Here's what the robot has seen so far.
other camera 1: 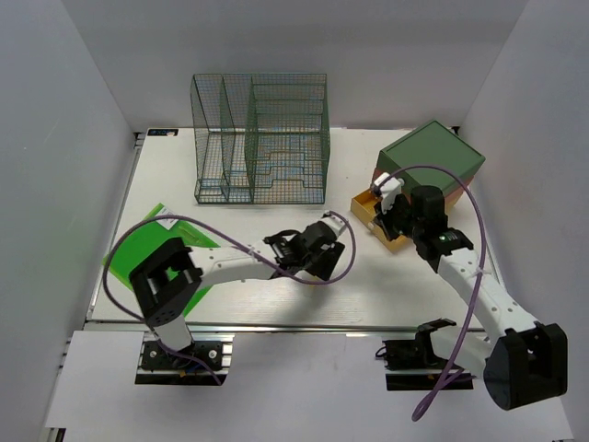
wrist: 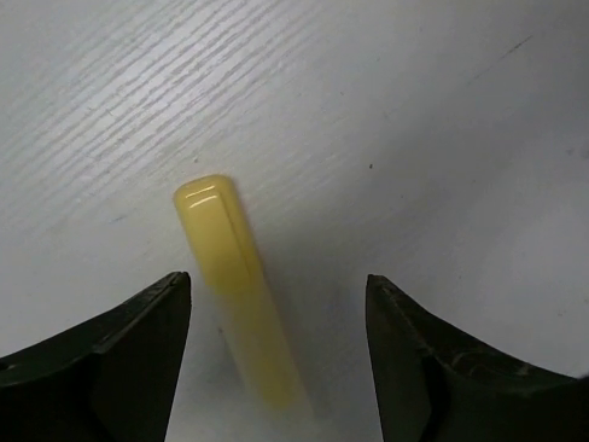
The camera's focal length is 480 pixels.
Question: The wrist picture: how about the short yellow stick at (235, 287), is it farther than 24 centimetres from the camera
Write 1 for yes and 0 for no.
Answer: 0

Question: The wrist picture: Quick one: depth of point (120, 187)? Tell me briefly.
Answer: Its depth is about 18.9 centimetres.

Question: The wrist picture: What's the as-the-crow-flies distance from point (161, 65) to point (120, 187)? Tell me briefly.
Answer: My estimate is 5.0 centimetres.

